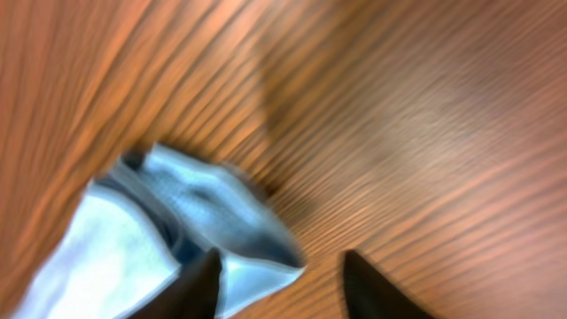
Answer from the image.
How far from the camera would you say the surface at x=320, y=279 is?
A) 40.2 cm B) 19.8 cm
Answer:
B
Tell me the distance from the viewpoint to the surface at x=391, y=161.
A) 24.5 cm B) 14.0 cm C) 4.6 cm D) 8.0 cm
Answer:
B
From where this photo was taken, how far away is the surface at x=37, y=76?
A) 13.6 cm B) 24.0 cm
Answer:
A
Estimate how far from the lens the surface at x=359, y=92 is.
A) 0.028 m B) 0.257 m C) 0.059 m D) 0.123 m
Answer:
D
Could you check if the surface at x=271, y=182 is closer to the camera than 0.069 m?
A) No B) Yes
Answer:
A
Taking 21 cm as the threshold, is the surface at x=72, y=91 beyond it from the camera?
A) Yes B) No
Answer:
B
